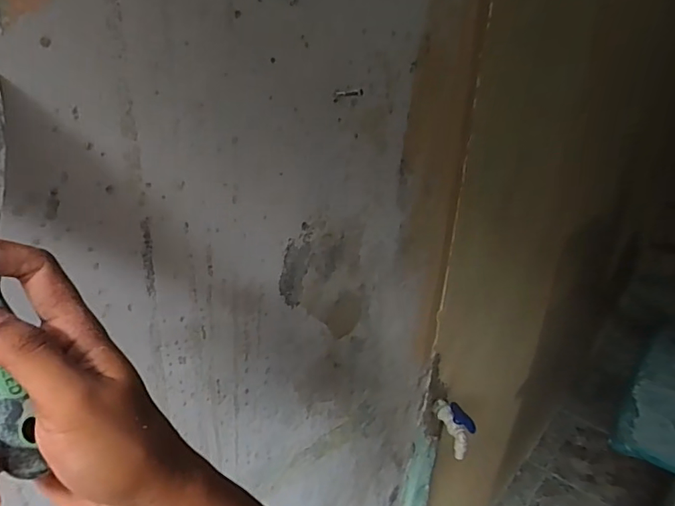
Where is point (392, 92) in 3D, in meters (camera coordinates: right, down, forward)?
(0.060, -0.177, 0.533)

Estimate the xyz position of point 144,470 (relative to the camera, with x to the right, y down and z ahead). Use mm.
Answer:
(-87, 99, 220)

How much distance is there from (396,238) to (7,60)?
45.2cm

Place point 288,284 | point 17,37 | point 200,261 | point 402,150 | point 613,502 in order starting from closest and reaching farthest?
point 17,37 → point 200,261 → point 288,284 → point 402,150 → point 613,502

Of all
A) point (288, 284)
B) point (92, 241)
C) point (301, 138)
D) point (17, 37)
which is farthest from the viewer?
point (288, 284)

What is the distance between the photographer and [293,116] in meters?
0.439

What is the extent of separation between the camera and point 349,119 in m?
0.492

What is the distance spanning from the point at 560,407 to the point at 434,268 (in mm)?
1414

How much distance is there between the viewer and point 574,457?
1.769m

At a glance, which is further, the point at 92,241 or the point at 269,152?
the point at 269,152

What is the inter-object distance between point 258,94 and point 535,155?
0.735 meters

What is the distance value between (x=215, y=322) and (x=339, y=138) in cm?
21.7

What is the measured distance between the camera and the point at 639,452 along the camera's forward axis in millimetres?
1073

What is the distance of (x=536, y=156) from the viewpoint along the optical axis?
96.3 centimetres

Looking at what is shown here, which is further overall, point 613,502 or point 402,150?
point 613,502

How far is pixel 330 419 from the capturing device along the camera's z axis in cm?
64.2

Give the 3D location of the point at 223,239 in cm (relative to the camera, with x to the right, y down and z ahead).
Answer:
(-9.9, -1.2, 42.1)

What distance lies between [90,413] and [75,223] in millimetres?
161

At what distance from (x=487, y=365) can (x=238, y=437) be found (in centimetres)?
71.0

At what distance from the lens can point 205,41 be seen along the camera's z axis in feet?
1.163

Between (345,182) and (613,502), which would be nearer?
(345,182)

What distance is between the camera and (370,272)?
60.7 centimetres

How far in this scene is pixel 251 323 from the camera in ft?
1.570
